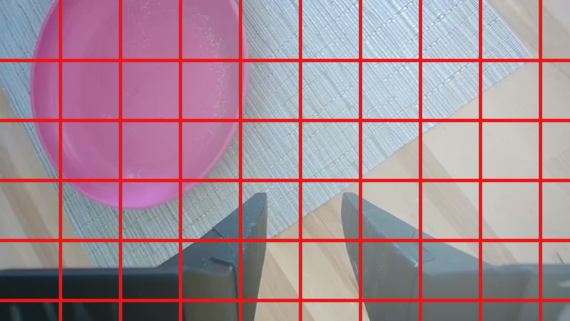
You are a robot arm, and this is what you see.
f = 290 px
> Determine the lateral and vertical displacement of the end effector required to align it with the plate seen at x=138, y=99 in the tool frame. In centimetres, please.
left by 13.0 cm and up by 1.9 cm
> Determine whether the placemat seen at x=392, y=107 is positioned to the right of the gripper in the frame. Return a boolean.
true
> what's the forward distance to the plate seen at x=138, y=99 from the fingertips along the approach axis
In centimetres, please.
~14.3 cm
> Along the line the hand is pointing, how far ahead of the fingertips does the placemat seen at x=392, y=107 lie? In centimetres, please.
~9.3 cm
